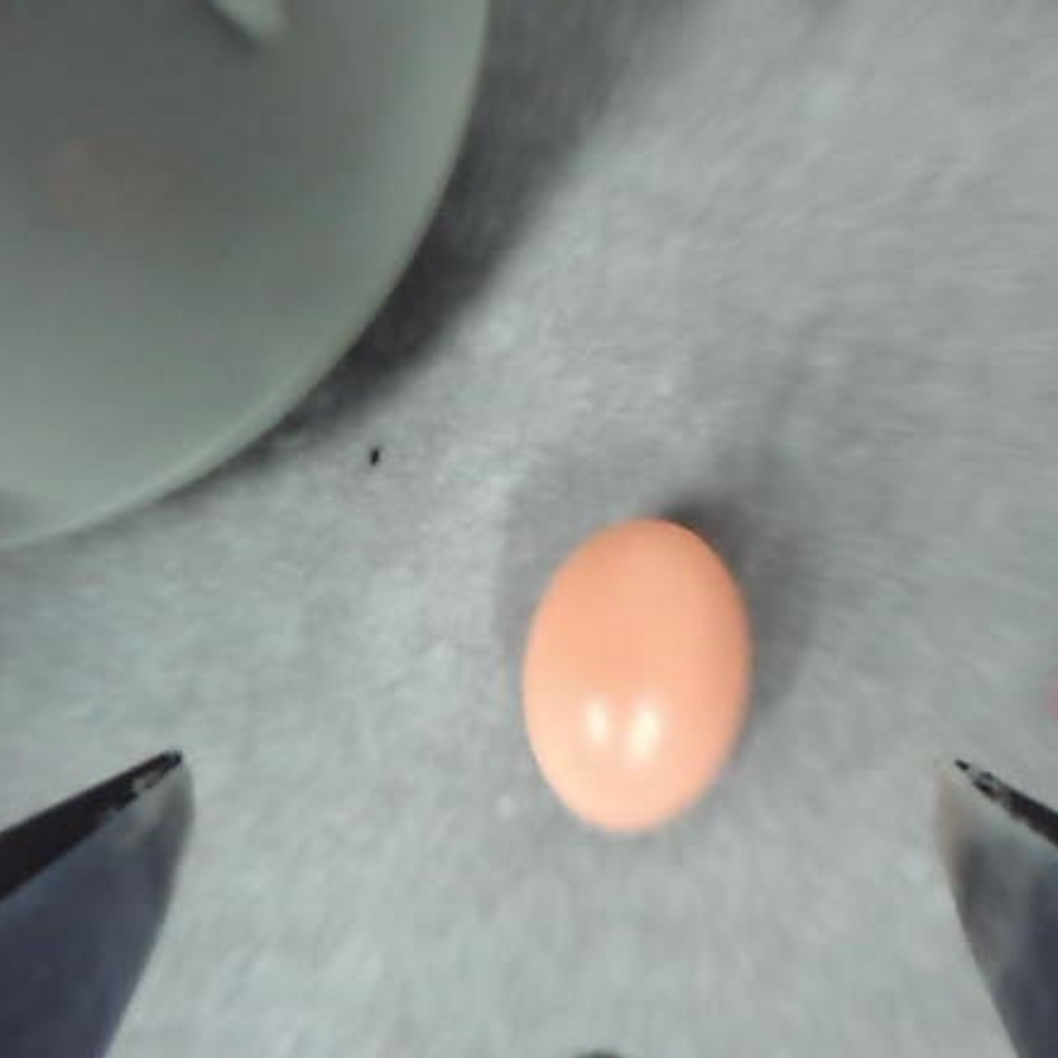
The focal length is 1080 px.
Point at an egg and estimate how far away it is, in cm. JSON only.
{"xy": [633, 686], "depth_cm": 19.6}
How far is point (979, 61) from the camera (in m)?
0.235
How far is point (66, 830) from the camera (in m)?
0.104
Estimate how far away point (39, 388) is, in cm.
17.7
